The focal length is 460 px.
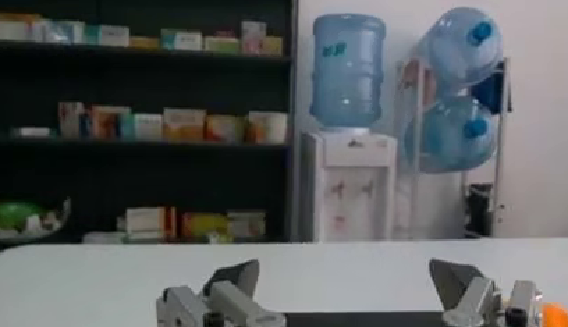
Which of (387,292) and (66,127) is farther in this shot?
(66,127)

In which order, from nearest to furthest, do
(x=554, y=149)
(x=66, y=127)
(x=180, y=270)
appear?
1. (x=180, y=270)
2. (x=66, y=127)
3. (x=554, y=149)

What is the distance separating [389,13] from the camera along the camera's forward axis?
6.081 ft

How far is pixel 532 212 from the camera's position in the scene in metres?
2.048

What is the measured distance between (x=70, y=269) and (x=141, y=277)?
0.088m

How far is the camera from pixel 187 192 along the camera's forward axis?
185.2cm

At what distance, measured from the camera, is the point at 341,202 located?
1.586m

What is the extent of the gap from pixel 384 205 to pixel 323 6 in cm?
83.1

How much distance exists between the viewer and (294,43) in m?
1.592

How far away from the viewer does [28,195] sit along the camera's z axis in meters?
1.806

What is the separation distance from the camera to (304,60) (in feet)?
6.034

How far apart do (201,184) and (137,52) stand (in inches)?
21.73

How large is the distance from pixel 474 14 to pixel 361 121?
1.733ft

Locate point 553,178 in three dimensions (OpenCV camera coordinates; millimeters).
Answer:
(1258, 71, 2034)

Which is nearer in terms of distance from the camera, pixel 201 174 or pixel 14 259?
pixel 14 259

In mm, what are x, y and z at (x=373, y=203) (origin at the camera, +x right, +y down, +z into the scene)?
(320, 142, 1608)

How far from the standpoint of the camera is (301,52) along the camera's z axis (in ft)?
6.027

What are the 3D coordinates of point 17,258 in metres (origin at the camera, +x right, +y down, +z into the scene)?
(-0.313, 0.111, 0.568)

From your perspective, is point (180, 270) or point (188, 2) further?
point (188, 2)

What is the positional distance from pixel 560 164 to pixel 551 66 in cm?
45.8

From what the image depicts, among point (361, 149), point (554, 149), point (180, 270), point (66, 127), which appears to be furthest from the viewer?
point (554, 149)

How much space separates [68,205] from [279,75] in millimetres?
943

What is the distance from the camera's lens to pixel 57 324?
40.4 cm
